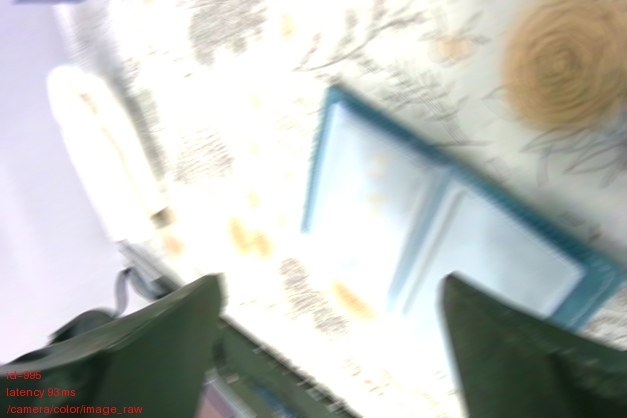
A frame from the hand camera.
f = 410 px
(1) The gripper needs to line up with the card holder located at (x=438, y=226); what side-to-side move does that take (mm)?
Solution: right 48
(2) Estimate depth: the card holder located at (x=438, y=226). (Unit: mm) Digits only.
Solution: 183
